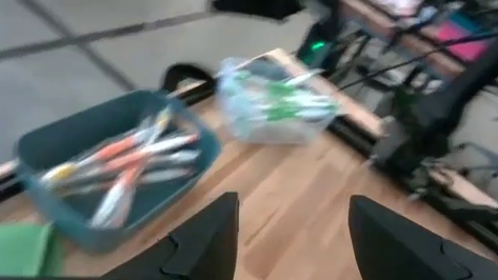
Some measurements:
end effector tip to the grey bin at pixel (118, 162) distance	13 inches.
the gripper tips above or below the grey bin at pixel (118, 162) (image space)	Below.
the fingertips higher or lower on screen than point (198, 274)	Higher.
